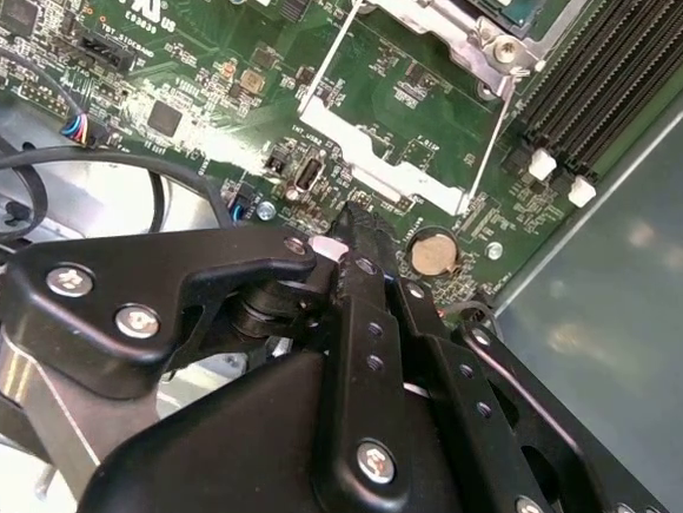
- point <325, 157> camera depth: 18.8 cm
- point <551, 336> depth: 21.8 cm
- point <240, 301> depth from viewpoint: 10.7 cm
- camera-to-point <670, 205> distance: 17.4 cm
